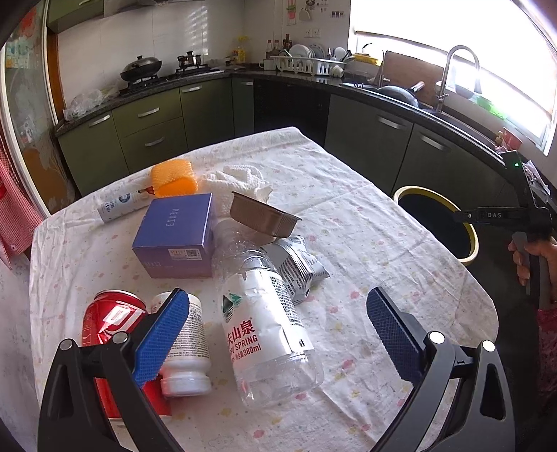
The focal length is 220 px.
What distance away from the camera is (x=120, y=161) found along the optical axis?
112.5cm

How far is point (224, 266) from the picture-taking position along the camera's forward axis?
171 millimetres

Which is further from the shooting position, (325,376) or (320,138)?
(320,138)

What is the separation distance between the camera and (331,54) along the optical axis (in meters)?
1.094

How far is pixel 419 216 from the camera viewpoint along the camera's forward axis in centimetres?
47.2

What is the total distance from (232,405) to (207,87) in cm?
162.3

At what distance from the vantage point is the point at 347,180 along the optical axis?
1.191ft

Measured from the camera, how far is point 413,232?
0.278 metres

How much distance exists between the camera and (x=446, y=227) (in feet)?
1.434

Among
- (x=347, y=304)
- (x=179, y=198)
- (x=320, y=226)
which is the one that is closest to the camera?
(x=347, y=304)

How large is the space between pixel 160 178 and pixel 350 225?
0.830 ft

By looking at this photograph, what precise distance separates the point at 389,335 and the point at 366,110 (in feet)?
2.962

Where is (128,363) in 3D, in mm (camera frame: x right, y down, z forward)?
(-53, 48, 53)

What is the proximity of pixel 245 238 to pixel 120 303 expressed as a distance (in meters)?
0.129

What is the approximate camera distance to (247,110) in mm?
1345

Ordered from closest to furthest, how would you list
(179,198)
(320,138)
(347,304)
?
(347,304)
(179,198)
(320,138)

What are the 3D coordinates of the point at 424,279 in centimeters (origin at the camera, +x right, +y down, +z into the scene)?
(18.0, 6.4, 22.1)

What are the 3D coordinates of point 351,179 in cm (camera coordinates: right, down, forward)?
(12.7, -8.1, 36.3)

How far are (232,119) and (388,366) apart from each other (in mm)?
1721

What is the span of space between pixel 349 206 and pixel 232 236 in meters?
0.184

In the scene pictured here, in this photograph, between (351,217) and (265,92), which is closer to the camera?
(351,217)

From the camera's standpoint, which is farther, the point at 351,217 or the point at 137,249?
the point at 351,217

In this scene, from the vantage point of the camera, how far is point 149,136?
1182mm
